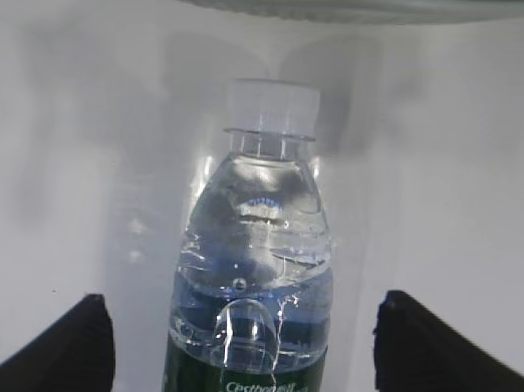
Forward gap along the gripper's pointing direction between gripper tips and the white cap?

Roughly 6 centimeters.

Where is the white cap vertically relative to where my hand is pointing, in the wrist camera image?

4 centimeters up.

